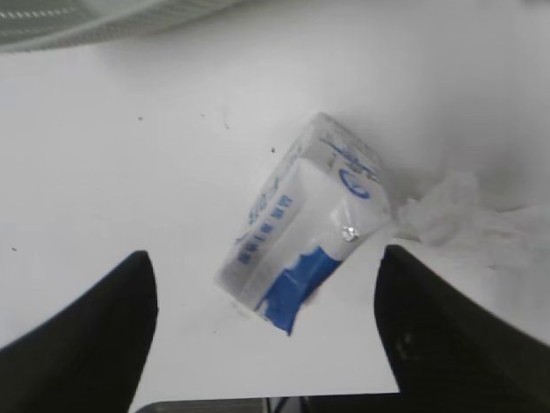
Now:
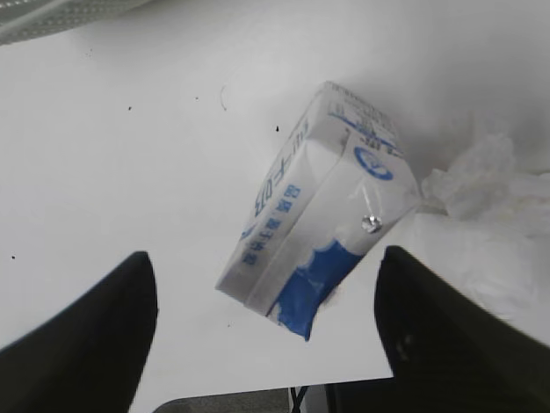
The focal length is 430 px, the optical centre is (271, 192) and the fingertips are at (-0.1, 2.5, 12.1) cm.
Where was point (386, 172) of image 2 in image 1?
[364, 192]
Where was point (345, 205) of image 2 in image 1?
[329, 216]
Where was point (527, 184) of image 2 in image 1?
[490, 219]
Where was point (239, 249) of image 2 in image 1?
[234, 250]
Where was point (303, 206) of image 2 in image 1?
[293, 215]
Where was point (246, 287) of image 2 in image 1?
[239, 283]
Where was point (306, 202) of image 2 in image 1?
[296, 212]
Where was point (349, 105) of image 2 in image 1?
[338, 134]
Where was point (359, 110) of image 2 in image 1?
[346, 139]
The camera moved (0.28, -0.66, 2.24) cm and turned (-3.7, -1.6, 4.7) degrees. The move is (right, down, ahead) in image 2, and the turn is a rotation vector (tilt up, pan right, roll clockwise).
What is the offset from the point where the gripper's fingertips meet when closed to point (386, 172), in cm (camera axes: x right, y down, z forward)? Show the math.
In image 1: (364, 192)
Lens distortion: small
Corrected for the turn = (364, 192) rotated by (3.7, 1.6, -4.7) degrees = (375, 156)
Parallax in y = 156 − 172 = -16 px
Pixels from centre = 156 − 192 = -36 px
Depth = (focal length × move down − pixels from centre × move ahead) ÷ parallax = (430 × (-0.66) − (-36) × 2.24) ÷ (-16) = (-283.8 − (-80.64)) ÷ (-16) = -203.16 ÷ (-16) = 12.7 cm
Right of the camera = (x − centre x) × depth ÷ focal length = (386 − 271) × 12.7 ÷ 430 = 3.4 cm
Down from the camera = (y − centre y) × depth ÷ focal length = (172 − 192) × 12.7 ÷ 430 = -0.6 cm
Offset = (right, down, depth) − fingertips = (3.4, -0.6, 12.7) − (-0.1, 2.5, 12.1) = (3.5, -3.1, 0.6) cm
Between the fingers? no
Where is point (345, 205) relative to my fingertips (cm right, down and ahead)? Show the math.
In image 1: (329, 216)
Lens distortion: small
Corrected for the turn = (329, 216) rotated by (3.7, 1.6, -4.7) degrees = (342, 183)
Parallax in y = 183 − 205 = -22 px
Pixels from centre = 183 − 192 = -9 px
Depth = (focal length × move down − pixels from centre × move ahead) ÷ parallax = (430 × (-0.66) − (-9) × 2.24) ÷ (-22) = (-283.8 − (-20.16)) ÷ (-22) = -263.64 ÷ (-22) = 12.0 cm
Right of the camera = (x − centre x) × depth ÷ focal length = (345 − 271) × 12.0 ÷ 430 = 2.1 cm
Down from the camera = (y − centre y) × depth ÷ focal length = (205 − 192) × 12.0 ÷ 430 = 0.4 cm
Offset = (right, down, depth) − fingertips = (2.1, 0.4, 12.0) − (-0.1, 2.5, 12.1) = (2.2, -2.1, -0.1) cm
Between the fingers? no
